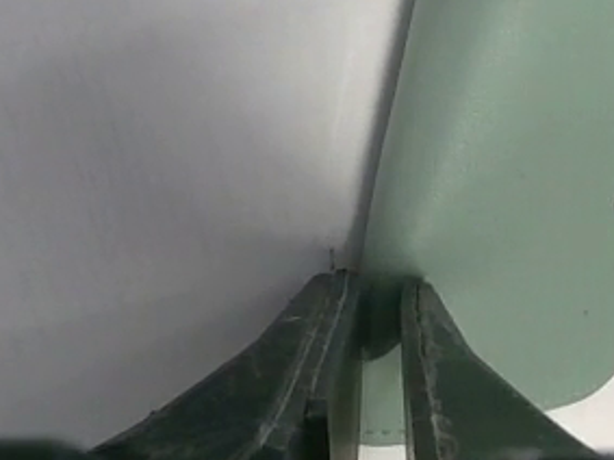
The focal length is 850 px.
- From where this photo was taken, how far away is the spot at x=96, y=272, in inches?
- ~5.0 inches.
- Work out how far the spot at x=380, y=200 is from the camera's viewpoint. Report lengths in inches.
- ~5.6 inches.
- Work out whether the spot at x=233, y=152 or the spot at x=565, y=254 is the more distant one.
- The spot at x=565, y=254.
